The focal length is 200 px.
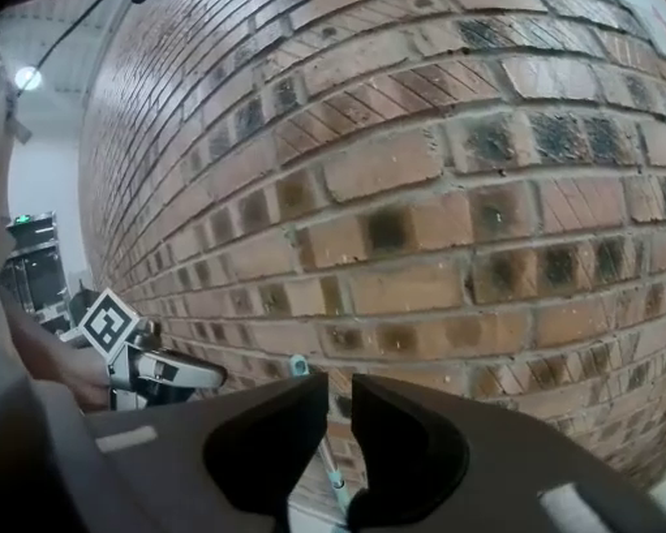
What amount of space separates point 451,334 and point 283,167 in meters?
0.255

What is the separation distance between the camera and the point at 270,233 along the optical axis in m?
0.236

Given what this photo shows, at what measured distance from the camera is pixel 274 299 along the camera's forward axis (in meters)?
0.257

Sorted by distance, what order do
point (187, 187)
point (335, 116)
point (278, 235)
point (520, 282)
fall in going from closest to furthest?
point (520, 282) → point (335, 116) → point (278, 235) → point (187, 187)

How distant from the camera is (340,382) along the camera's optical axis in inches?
9.61

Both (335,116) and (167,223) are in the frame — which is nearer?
(335,116)

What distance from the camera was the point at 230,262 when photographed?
27.9 centimetres

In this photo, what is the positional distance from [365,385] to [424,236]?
0.448 feet

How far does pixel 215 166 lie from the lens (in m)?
0.253

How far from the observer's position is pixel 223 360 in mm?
362

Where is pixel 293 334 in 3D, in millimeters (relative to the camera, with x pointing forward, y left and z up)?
(257, 54, -92)

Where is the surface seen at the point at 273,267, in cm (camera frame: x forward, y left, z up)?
(24.6, 7.6, -0.1)

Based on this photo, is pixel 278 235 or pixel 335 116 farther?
pixel 278 235

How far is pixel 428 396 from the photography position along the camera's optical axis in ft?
0.214

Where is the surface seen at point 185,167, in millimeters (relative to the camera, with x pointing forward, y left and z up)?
(285, 259, 177)

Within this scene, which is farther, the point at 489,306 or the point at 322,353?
the point at 322,353

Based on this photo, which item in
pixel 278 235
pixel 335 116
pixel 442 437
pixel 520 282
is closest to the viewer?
pixel 442 437

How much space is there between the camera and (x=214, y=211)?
27.2 centimetres

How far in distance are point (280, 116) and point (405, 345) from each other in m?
0.296

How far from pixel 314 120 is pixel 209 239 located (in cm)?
23.5

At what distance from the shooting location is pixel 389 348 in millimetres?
205

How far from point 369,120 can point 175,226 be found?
1.272 feet

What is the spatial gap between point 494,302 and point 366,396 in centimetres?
15.6
